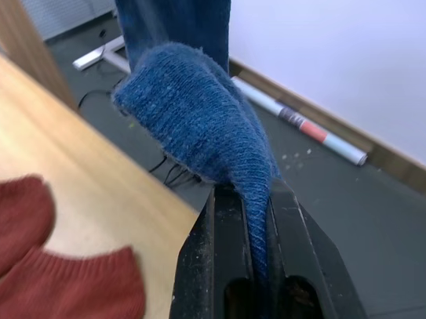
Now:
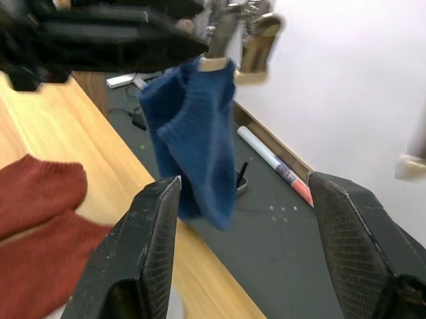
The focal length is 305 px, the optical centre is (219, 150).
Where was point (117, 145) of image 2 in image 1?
[84, 135]
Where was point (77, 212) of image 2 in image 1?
[46, 248]
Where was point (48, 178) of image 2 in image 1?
out of view
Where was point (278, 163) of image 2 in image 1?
[281, 108]
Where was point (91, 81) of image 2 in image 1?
[37, 60]
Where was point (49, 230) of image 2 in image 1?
[9, 286]
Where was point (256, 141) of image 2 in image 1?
[251, 90]
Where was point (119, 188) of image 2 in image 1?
[100, 196]
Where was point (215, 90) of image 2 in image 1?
moved
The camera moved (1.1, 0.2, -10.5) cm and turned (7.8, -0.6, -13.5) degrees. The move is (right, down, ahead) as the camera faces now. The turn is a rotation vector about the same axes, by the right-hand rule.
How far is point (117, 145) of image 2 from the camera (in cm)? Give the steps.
Match in image 1: (84, 135)
Lens distortion: small
Without the rotation = (84, 135) rotated by (-7.8, 0.6, 13.5) degrees = (91, 146)
Parallax in x = 91 - 117 = -26 px
Pixels from centre = 91 - 219 = -128 px
Depth = (focal length * move right - pixels from centre * move ahead) / parallax = (305 * 1.1 - (-128) * (-10.5)) / (-26) = (335.5 - 1344) / (-26) = -1008.5 / (-26) = 38.8 cm
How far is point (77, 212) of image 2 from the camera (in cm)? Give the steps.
Match in image 1: (46, 248)
Lens distortion: small
Without the rotation = (46, 248) rotated by (-7.8, 0.6, 13.5) degrees = (19, 249)
Parallax in x = 19 - 77 = -58 px
Pixels from centre = 19 - 219 = -200 px
Depth = (focal length * move right - pixels from centre * move ahead) / parallax = (305 * 1.1 - (-200) * (-10.5)) / (-58) = (335.5 - 2100) / (-58) = -1764.5 / (-58) = 30.4 cm
